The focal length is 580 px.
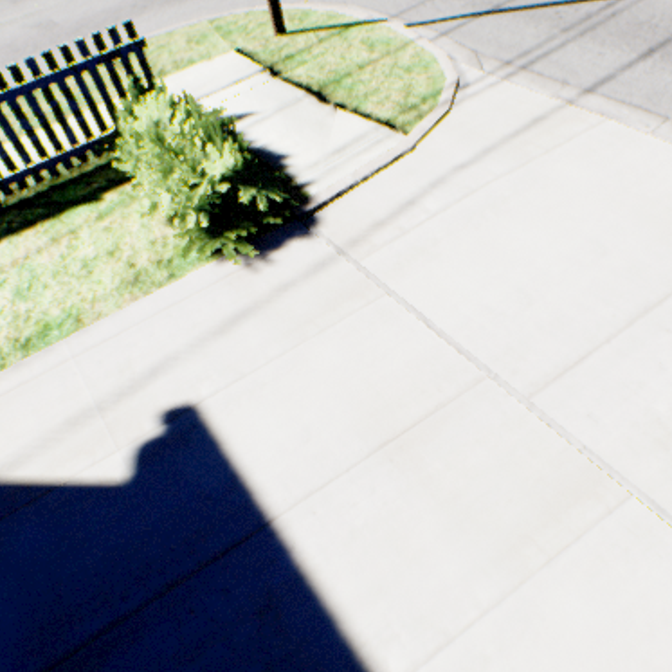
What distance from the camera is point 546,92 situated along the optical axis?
694 cm

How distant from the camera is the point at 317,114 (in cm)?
739

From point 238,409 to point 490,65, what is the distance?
231 inches

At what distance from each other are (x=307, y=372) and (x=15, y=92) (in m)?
5.01

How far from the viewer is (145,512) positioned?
3858 millimetres

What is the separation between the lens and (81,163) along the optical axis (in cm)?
760

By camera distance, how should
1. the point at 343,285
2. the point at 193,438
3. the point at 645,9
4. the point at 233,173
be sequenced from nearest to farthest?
1. the point at 193,438
2. the point at 343,285
3. the point at 233,173
4. the point at 645,9

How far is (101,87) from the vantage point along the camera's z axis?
730cm

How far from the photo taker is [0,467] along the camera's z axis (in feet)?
14.3

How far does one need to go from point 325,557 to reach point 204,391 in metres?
1.76

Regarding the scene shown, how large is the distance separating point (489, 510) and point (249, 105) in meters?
6.39

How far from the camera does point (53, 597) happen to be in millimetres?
3532

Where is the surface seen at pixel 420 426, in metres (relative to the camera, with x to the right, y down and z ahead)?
(0.59, 0.65, 3.97)

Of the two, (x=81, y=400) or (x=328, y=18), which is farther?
(x=328, y=18)

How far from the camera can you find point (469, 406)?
4012 millimetres

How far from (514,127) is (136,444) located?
5.10 m

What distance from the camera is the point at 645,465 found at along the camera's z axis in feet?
11.3

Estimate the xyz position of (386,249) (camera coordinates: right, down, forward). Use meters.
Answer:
(0.47, -0.77, 5.42)

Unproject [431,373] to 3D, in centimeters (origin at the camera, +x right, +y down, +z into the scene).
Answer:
(72, 30, 428)

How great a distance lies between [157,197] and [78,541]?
12.4ft

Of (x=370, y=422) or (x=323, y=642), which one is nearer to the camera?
(x=323, y=642)

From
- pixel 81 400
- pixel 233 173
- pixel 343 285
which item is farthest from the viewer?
pixel 233 173

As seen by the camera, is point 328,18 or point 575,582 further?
point 328,18
